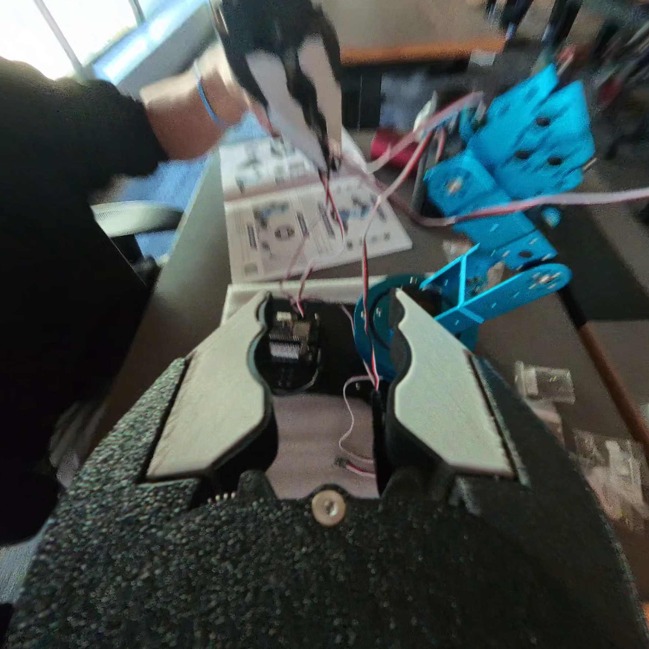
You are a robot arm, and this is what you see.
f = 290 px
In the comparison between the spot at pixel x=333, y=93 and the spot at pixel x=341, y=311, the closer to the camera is the spot at pixel x=333, y=93.
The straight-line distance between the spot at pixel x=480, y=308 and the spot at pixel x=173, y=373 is 8.0 inches.
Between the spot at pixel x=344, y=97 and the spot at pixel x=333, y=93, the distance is 56.9 inches.
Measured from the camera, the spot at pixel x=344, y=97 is 53.7 inches away.
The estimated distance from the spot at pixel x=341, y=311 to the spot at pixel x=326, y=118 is 8.5 inches.
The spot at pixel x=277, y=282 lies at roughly 17.3 inches from the camera.
